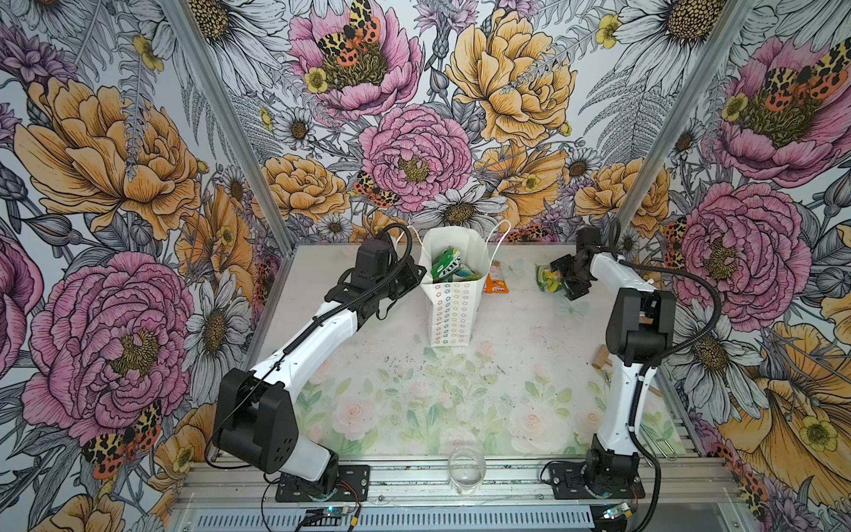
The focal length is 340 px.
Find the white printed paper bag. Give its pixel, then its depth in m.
(452, 307), 0.853 m
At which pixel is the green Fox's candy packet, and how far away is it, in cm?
(463, 272), 89.4 cm
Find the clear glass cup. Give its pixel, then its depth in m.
(466, 463), 0.786 m
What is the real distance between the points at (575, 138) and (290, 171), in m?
0.854
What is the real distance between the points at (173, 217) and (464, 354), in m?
0.771
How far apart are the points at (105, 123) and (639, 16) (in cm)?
108.7
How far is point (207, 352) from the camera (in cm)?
83.4
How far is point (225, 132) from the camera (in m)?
0.905
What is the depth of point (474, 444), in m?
0.808
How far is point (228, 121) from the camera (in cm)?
88.7
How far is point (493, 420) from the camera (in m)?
0.850
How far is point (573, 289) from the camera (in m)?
0.959
